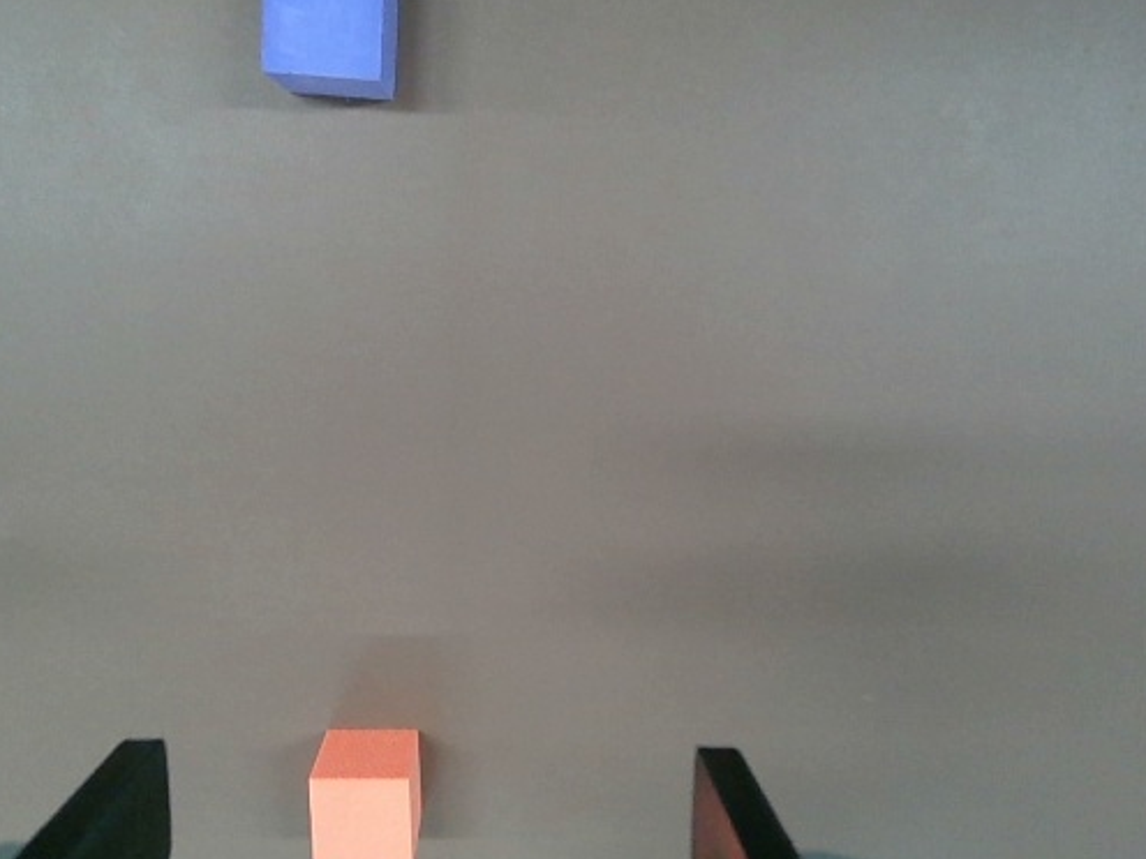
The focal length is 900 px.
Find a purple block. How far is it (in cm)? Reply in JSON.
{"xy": [324, 21], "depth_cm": 44.1}
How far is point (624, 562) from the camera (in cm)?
56.3
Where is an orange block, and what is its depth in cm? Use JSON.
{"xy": [366, 797], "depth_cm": 53.2}
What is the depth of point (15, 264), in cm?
52.1
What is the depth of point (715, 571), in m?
0.565
